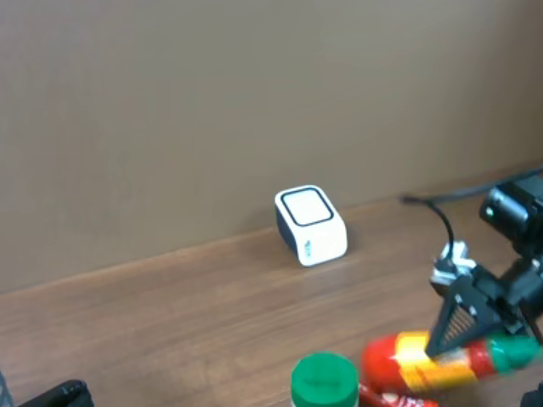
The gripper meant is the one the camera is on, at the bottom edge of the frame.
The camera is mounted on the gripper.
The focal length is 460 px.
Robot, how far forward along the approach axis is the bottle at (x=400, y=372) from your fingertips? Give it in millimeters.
298 mm.
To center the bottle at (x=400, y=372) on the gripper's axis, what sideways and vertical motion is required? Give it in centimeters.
Right 8.9 cm; down 25.9 cm.
